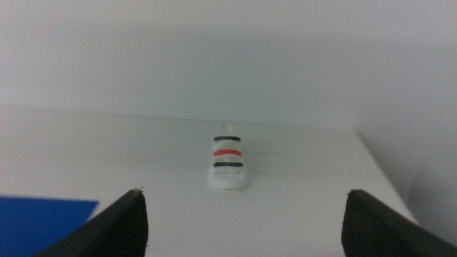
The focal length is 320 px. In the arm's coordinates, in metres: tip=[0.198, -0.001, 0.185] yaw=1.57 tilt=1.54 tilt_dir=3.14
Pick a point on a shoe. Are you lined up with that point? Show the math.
Shoe: at (228, 163)
Going straight down, the gripper lands: below the picture
Gap right in the picture ~ -0.009 m
Gap up in the picture ~ 0.292 m
Picture right, in the arm's axes = (cos(yaw), sin(yaw)) = (cos(1.57), sin(1.57)) = (0.001, 1.000)
Picture up, in the arm's axes = (-sin(yaw), cos(yaw)) = (-1.000, 0.001)
Move = gap right * picture right + gap up * picture up = -0.009 * (0.001, 1.000) + 0.292 * (-1.000, 0.001) = (-0.292, -0.009) m
Goal = tip + move = (0.198, -0.001) + (-0.292, -0.009) = (-0.094, -0.010) m
Distance to move = sqrt((-0.292)**2 + (-0.009)**2) = 0.292 m
Lined up (within 0.02 m)? 0.292 >= 0.02, so no
